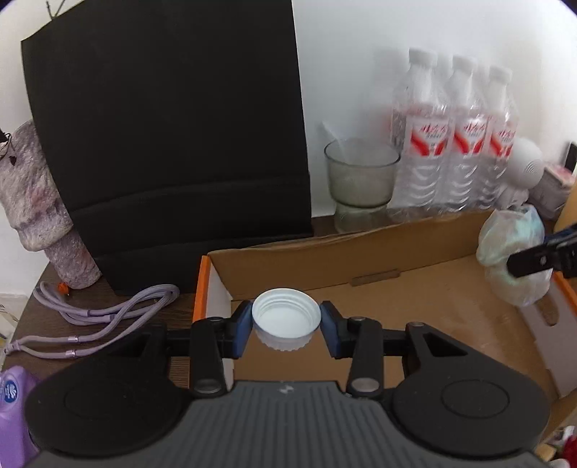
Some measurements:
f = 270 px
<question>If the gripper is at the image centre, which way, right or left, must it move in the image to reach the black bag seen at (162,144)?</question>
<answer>left</answer>
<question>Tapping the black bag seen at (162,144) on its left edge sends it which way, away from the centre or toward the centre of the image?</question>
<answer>toward the centre</answer>
